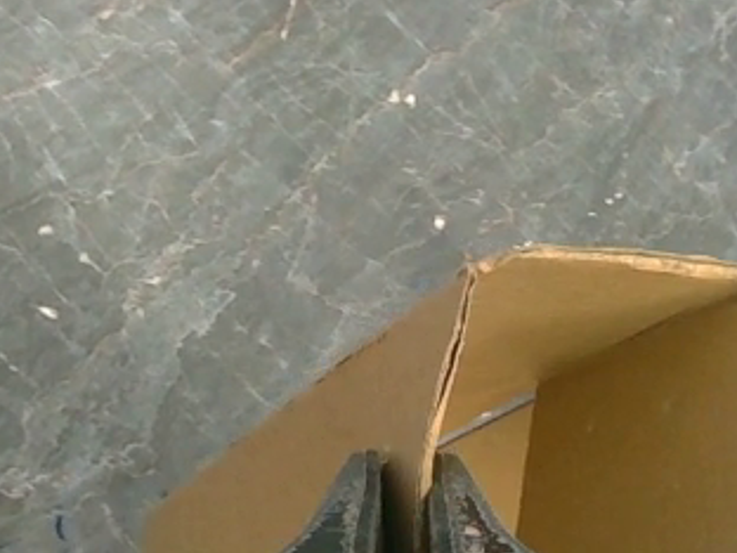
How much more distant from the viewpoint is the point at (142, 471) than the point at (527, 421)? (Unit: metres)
0.078
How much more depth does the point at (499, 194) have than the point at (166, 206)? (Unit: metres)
0.069
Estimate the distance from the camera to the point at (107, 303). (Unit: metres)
0.296
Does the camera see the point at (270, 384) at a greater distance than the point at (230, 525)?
yep
